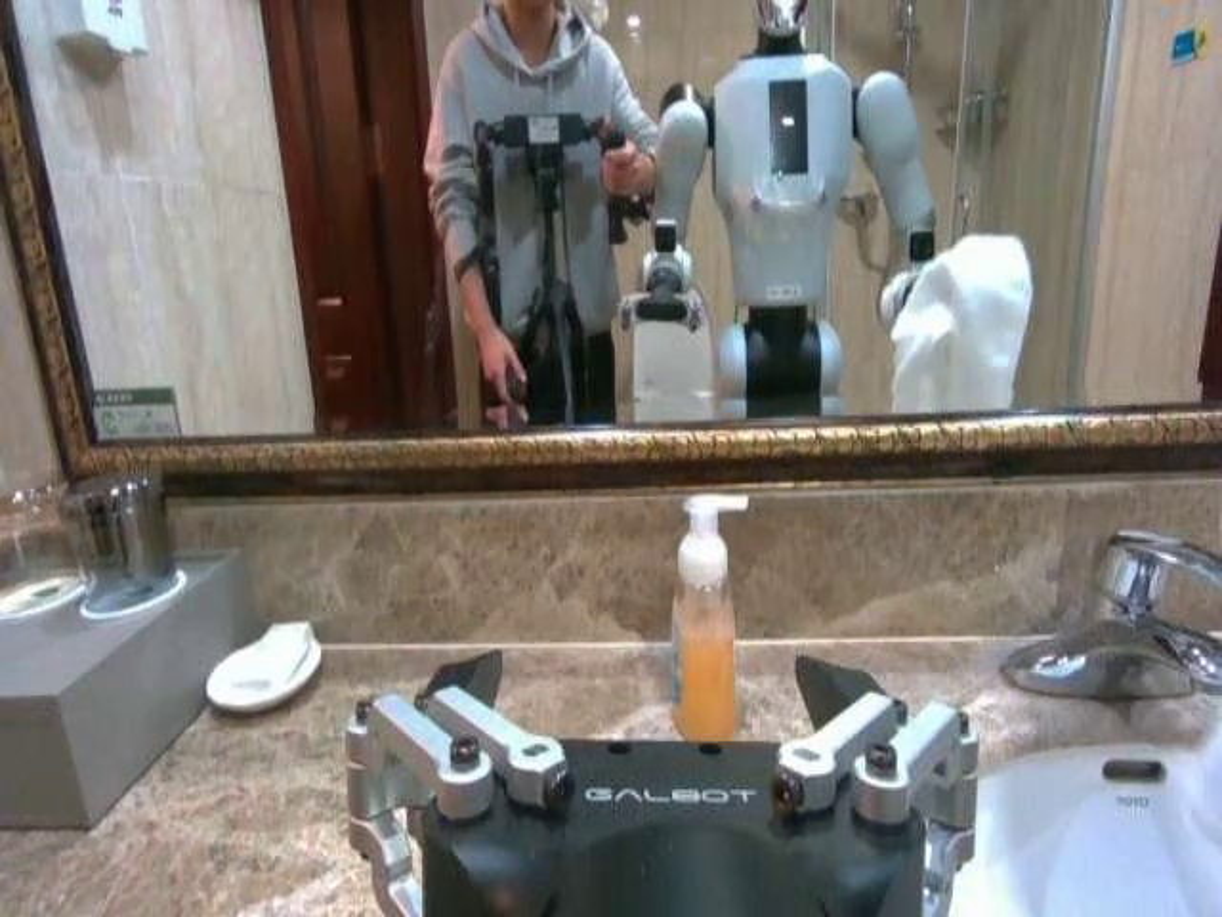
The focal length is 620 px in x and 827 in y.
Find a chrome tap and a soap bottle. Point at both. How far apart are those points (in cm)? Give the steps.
Chrome tap: pixel (1117, 633), depth ≈ 41.7 cm
Soap bottle: pixel (701, 616), depth ≈ 41.6 cm
Difference across the image ≈ 28.3 cm
Depth difference = 41.7 − 41.6 = 0.1 cm
Distance = √(difference across the image² + depth difference²) = √(28.3² + 0.1²) = 28.3 cm
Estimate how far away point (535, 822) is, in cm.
11.0
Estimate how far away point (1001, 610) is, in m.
0.501
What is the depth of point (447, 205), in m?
1.159
